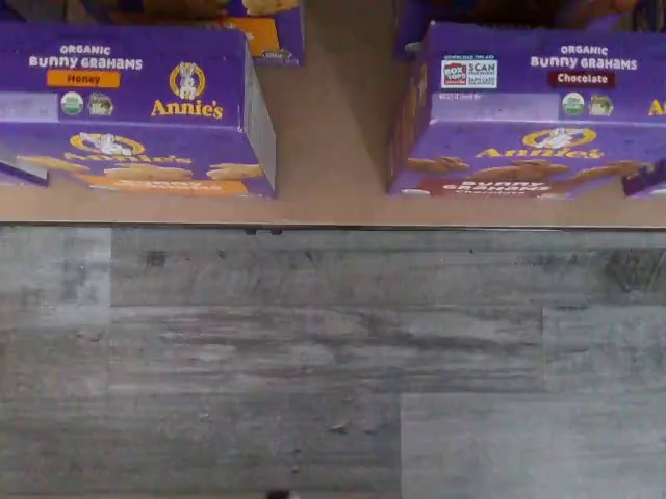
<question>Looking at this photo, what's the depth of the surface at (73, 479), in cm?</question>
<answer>52.9 cm</answer>
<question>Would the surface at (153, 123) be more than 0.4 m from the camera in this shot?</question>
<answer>no</answer>
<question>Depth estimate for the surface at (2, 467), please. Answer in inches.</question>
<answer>20.8 in</answer>
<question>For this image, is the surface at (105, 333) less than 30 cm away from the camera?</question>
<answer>no</answer>
